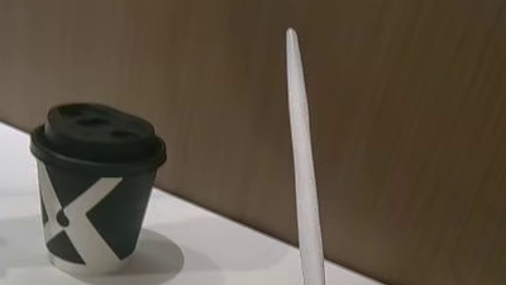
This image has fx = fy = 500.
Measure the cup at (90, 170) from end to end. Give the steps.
Physical span ≈ 12.2 cm
Endpoints: (57, 266), (112, 107)
Apparent span = √((112 - 57)² + (266 - 107)²) = 168 px
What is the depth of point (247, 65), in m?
0.446
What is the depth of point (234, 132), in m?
0.473
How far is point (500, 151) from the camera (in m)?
0.387
